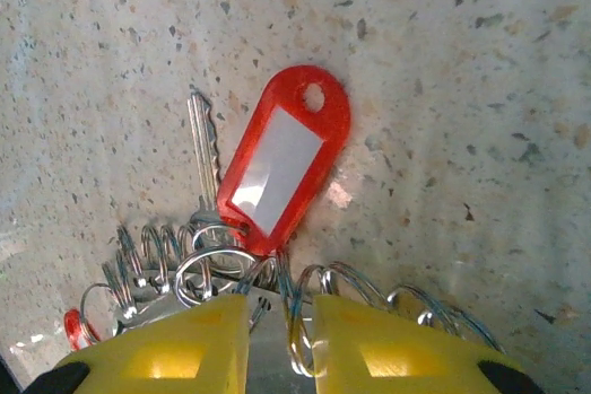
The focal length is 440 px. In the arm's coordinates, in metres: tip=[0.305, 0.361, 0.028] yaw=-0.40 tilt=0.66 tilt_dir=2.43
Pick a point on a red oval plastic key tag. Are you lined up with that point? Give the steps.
Red oval plastic key tag: at (292, 141)
Where the gripper would land if lowered straight down: (318, 282)
Gap right in the image: about -0.006 m
Gap up in the image: about 0.034 m
Image right, in the arm's axes = (cos(yaw), sin(yaw)) = (cos(-0.40), sin(-0.40)) = (0.921, -0.389)
Image up, in the arm's axes = (-sin(yaw), cos(yaw)) = (0.389, 0.921)
Move = gap right * image right + gap up * image up = -0.006 * (0.921, -0.389) + 0.034 * (0.389, 0.921) = (0.008, 0.034) m
Target = tip + move = (0.305, 0.361) + (0.008, 0.034) = (0.313, 0.395) m
Length of the move = sqrt(0.008^2 + 0.034^2) = 0.035 m
Lined up (within 0.02 m)? 0.035 >= 0.02, so no
